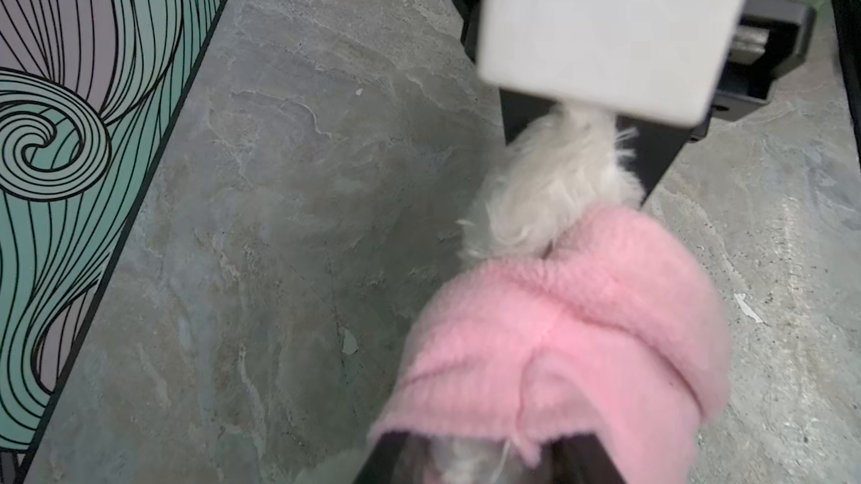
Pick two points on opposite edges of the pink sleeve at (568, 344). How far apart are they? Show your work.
Real size: about 8.2 cm
Edge pixels: (430, 302), (727, 394)
Size in the image = sqrt((727 - 430)^2 + (394 - 302)^2) = 311 px
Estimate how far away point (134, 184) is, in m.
0.50
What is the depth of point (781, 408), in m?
0.27
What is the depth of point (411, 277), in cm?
36.3
